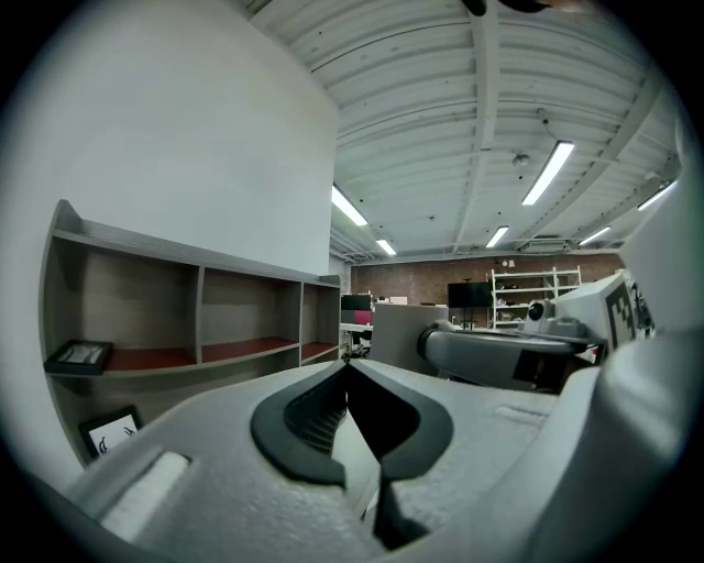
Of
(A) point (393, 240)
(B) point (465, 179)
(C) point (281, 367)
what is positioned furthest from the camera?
(A) point (393, 240)

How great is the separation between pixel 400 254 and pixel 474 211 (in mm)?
2528

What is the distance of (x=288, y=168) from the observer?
0.648 metres

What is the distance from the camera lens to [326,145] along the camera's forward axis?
3.039 feet

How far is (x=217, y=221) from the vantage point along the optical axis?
1.295 ft

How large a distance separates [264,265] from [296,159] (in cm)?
56.0

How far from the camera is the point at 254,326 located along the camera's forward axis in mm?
499

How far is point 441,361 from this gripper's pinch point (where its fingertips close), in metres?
0.054

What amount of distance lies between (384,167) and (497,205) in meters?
2.296

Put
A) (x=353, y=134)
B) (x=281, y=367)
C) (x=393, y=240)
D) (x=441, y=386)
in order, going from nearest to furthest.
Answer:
(x=441, y=386) < (x=281, y=367) < (x=353, y=134) < (x=393, y=240)

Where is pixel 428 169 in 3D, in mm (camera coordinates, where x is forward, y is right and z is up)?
(1848, 1044, 1462)

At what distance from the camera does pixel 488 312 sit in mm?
3887

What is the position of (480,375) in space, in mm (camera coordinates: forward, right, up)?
(72, 74, -55)

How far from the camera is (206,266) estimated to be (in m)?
0.276

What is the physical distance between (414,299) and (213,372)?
198.13 inches

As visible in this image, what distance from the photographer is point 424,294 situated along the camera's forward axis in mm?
4717

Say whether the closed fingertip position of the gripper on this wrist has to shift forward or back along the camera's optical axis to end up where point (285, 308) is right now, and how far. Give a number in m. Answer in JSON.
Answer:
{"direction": "forward", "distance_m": 0.446}

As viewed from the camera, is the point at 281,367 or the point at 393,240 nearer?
the point at 281,367

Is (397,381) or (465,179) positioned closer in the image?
(397,381)

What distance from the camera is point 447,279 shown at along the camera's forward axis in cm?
450.0

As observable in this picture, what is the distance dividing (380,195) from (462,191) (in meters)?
1.343

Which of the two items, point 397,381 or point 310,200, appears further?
point 310,200

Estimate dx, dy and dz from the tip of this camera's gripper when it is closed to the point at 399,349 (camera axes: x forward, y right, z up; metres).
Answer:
(0.028, 0.037, -0.009)

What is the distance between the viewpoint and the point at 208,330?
36.6 cm

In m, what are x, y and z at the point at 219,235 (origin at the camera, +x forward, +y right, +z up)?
(0.404, -0.380, 0.128)

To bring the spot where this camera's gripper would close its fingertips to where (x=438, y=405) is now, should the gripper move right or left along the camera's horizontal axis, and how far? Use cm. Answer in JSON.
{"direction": "right", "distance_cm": 2.8}

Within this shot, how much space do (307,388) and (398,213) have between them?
11.132ft
